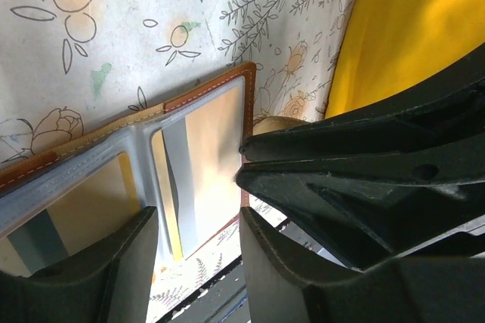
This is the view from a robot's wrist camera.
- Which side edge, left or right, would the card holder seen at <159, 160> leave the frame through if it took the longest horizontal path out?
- Right
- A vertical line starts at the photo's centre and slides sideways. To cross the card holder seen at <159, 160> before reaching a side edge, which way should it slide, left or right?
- Left
